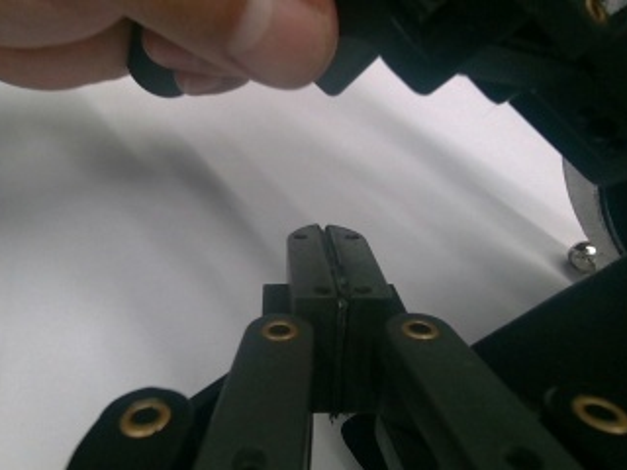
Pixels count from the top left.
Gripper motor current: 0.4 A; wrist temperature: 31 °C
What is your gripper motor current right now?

My gripper motor current is 0.4 A.

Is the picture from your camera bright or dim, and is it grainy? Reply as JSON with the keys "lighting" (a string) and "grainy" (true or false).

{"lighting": "dim", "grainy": true}

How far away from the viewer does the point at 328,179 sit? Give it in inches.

7.0

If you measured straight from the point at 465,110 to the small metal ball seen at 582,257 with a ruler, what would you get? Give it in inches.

3.9

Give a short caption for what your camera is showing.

Black gripper over a pale surface

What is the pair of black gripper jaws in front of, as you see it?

A plain whitish surface

